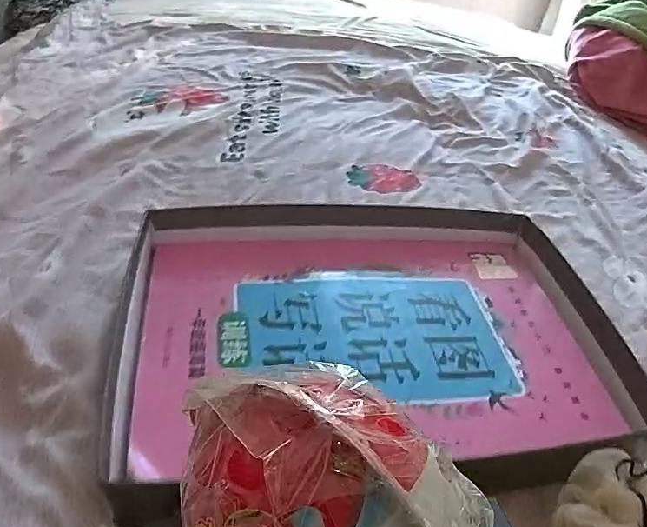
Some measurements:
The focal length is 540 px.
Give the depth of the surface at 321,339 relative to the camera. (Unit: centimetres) Approx. 32 cm
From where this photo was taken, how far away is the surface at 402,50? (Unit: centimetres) Approx. 86 cm
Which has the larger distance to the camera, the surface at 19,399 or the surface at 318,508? The surface at 19,399
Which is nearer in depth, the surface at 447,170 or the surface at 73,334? The surface at 73,334
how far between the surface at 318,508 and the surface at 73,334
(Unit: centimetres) Approx. 28 cm
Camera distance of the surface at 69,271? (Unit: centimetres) Approx. 34 cm
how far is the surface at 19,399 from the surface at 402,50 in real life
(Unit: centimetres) Approx. 80 cm
